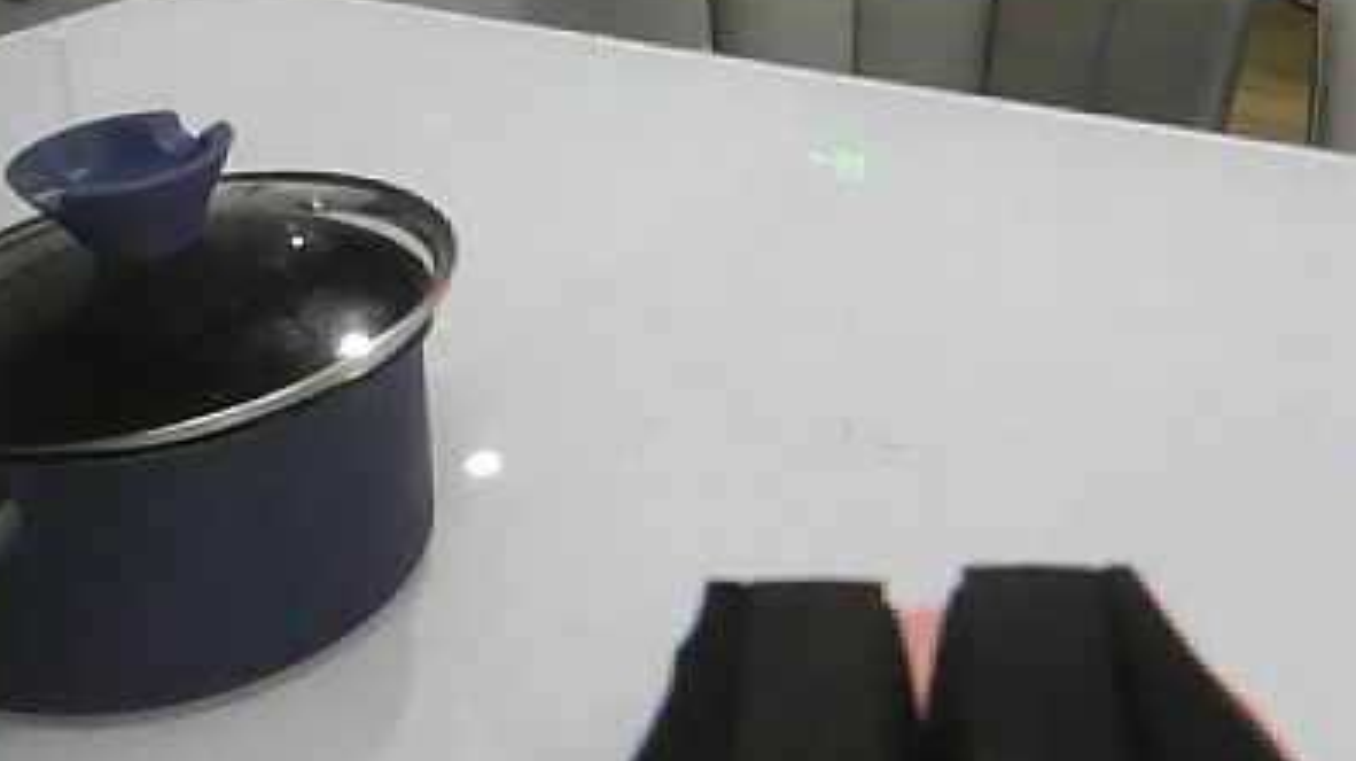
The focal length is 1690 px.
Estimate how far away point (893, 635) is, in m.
0.108
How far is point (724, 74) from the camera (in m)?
1.015
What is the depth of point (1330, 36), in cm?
124.4
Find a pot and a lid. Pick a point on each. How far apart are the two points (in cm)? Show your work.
Pot: at (129, 432), depth ~ 43.9 cm
Lid: at (32, 346), depth ~ 46.8 cm
Offset across the image ~ 4.4 cm
Depth offset = 46.8 - 43.9 = 2.9 cm
Distance = sqrt(offset across the image**2 + depth offset**2) = sqrt(4.4**2 + 2.9**2) = 5.3 cm
